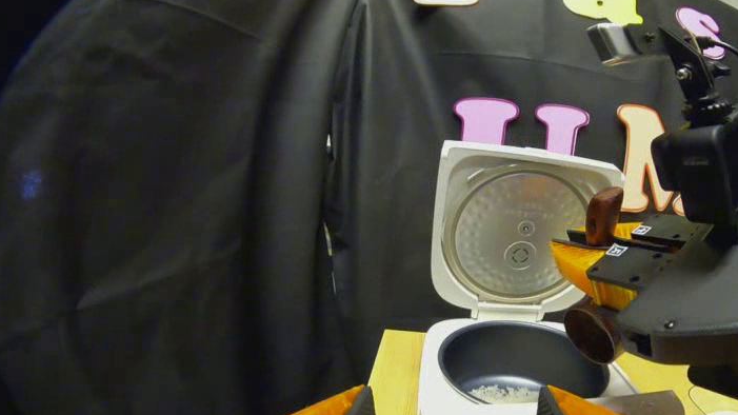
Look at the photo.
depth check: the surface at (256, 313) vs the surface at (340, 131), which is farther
It's the surface at (340, 131).
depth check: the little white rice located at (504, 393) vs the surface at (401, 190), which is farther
It's the surface at (401, 190).
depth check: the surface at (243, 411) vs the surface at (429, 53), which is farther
It's the surface at (429, 53).
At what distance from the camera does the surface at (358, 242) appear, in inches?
29.0 inches from the camera.
